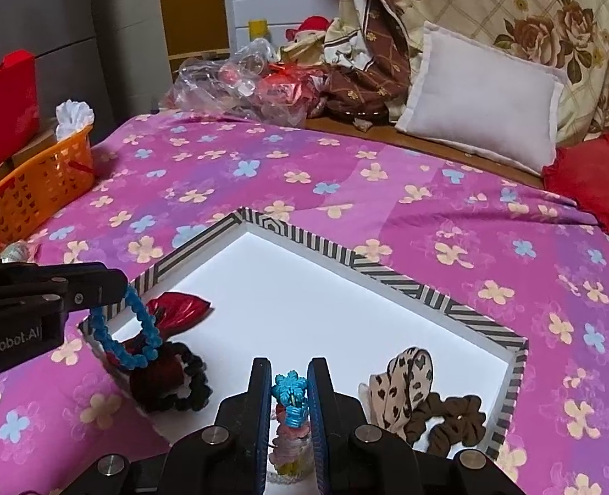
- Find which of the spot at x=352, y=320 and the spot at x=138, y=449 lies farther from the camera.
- The spot at x=352, y=320 is further away.
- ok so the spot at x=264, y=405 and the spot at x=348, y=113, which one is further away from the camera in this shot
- The spot at x=348, y=113, it's more distant.
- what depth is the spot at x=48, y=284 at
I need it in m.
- Estimated at 0.108 m.
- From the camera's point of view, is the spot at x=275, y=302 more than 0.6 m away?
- no
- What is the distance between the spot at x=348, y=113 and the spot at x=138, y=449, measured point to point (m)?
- Roughly 0.816 m in a straight line.
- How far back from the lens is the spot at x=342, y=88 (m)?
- Maybe 0.787 m.
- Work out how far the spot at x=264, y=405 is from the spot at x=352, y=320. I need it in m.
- Best guess: 0.219 m.
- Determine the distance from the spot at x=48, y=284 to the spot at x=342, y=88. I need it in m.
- About 0.821 m.
